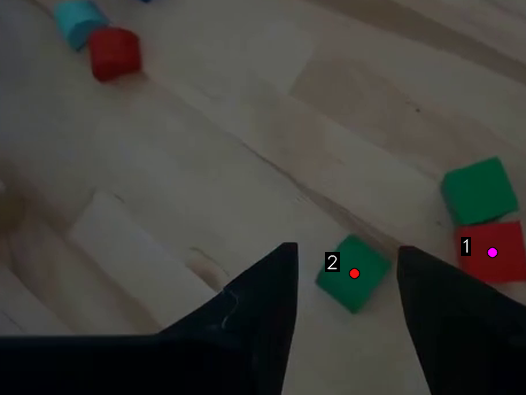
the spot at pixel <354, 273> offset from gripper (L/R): 11 mm right
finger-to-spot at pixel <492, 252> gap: 113 mm
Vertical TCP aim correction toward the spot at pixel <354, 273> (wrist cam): down
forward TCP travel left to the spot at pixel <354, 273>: 90 mm
